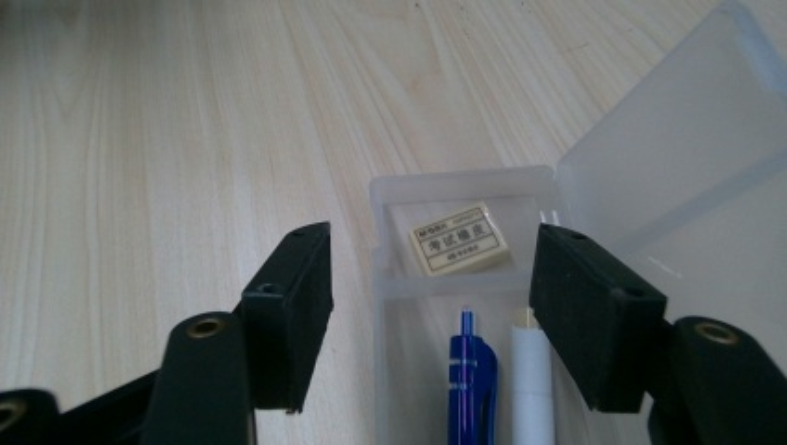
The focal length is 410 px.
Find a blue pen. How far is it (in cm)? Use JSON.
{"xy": [470, 381], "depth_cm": 13.2}
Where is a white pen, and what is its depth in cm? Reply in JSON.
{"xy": [531, 381], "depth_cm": 13.0}
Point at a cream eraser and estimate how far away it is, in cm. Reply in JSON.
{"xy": [463, 240], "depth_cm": 15.1}
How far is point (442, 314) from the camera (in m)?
0.153
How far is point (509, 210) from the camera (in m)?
0.171
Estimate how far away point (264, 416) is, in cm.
13.9
